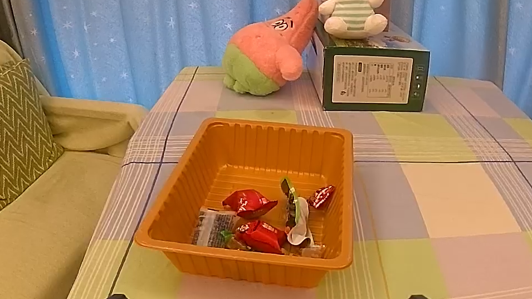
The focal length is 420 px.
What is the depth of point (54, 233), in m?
0.990
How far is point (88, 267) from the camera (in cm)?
44.7
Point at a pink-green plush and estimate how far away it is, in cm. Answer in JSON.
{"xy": [269, 53], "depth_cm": 76.2}
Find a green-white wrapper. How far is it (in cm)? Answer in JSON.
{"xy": [295, 213], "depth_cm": 48.4}
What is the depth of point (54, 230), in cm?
100.0
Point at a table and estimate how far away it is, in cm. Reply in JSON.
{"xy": [474, 201], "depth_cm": 54.8}
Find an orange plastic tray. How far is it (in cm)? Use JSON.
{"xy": [190, 168], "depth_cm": 51.7}
